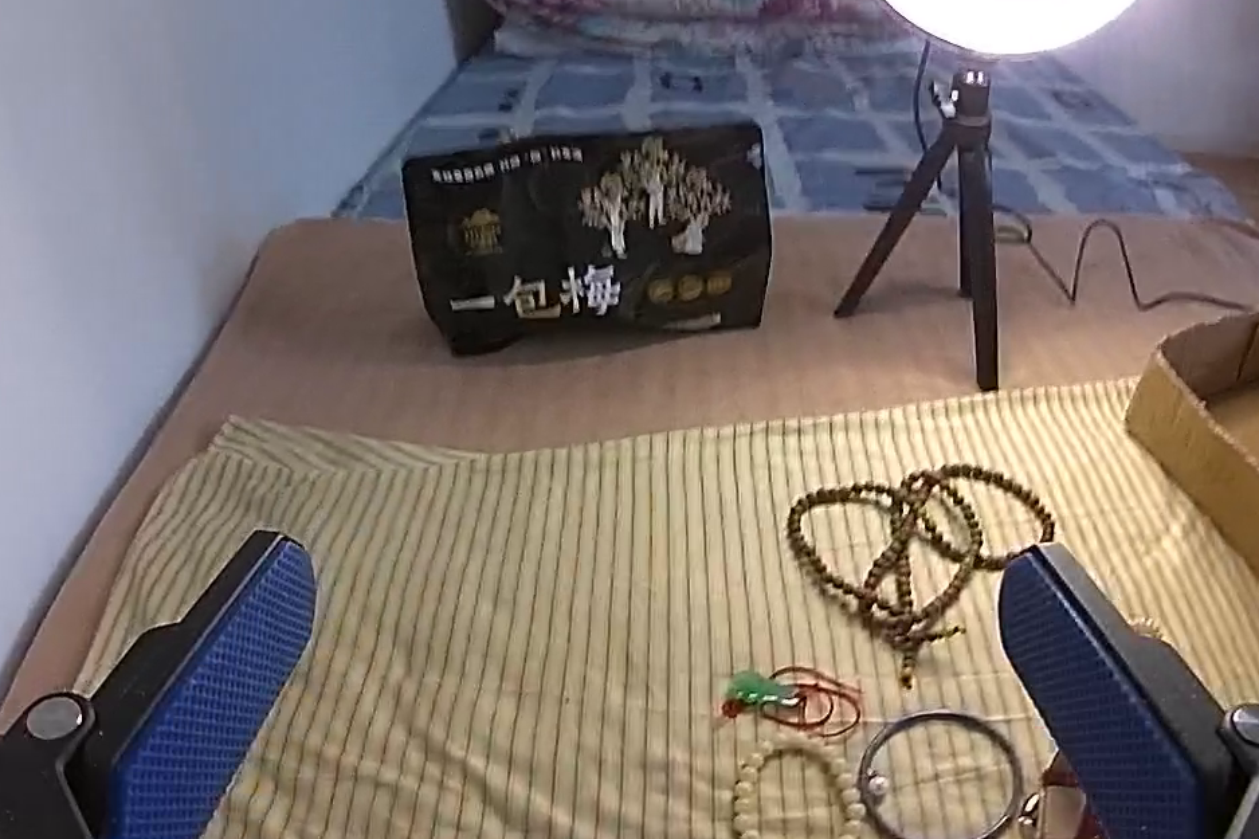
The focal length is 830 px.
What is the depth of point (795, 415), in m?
0.499
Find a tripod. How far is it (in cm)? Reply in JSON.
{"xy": [975, 189], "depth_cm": 49.4}
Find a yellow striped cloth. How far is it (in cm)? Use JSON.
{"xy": [512, 603], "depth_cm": 37.9}
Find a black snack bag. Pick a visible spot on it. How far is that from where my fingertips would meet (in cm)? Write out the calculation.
Where the fingertips would meet: pixel (647, 525), depth ≈ 13.1 cm
Black snack bag: pixel (584, 235), depth ≈ 52.8 cm
Ahead = object depth - fingertip depth = 52.8 - 13.1 = 39.7 cm
Right of the fingertips ≈ -4.1 cm
Down from the fingertips ≈ -8.2 cm
Total distance = sqrt(ahead^2 + right^2 + down^2) = sqrt(39.7^2 + (-4.1)^2 + (-8.2)^2) = 40.7 cm
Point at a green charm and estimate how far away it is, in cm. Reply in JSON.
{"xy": [780, 698], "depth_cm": 32.8}
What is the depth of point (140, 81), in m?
0.468
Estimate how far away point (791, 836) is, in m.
0.276
